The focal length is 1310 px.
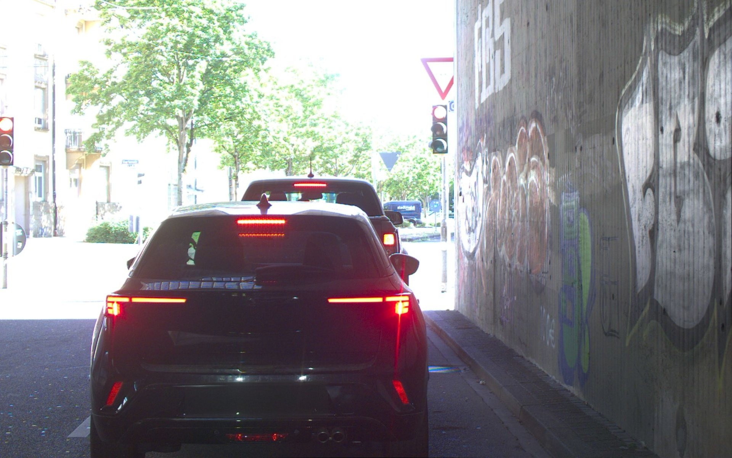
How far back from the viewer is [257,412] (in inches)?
249

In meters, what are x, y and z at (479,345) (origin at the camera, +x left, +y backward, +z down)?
(-1.21, -13.62, 1.25)

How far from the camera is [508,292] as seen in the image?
1371 cm

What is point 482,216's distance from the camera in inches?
639

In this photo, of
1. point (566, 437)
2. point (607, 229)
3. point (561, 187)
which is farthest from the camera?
point (561, 187)

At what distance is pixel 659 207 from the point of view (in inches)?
296

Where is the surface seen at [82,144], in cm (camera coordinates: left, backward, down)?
(1382, -6432, -391)

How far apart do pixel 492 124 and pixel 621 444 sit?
7.64 meters

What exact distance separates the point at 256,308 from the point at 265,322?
0.28ft

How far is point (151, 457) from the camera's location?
6.90 meters

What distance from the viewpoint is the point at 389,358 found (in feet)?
21.2

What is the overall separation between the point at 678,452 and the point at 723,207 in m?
1.51

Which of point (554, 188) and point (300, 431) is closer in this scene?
point (300, 431)

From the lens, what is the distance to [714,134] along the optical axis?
644cm

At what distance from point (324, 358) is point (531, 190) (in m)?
6.13

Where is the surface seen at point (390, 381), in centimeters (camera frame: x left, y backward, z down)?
(-13, -654, 78)

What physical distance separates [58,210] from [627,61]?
5594cm

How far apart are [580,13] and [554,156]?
156 cm

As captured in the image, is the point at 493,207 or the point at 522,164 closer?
the point at 522,164

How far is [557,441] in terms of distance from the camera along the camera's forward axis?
8.25 metres

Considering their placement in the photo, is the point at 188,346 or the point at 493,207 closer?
the point at 188,346

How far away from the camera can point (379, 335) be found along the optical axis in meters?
6.60

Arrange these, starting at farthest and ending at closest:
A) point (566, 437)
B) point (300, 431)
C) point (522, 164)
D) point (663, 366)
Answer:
point (522, 164) → point (566, 437) → point (663, 366) → point (300, 431)
